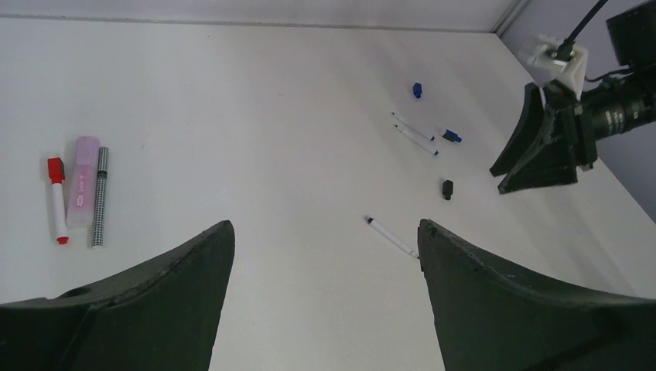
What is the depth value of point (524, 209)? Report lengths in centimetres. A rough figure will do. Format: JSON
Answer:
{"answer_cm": 56}
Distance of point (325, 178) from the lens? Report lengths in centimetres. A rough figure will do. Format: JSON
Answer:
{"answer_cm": 48}
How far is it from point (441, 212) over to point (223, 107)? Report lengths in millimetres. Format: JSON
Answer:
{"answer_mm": 364}
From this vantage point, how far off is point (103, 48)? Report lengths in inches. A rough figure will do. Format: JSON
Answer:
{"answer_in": 19}
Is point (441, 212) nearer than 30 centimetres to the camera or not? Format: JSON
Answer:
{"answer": false}
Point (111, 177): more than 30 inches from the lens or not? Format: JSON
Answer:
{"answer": false}
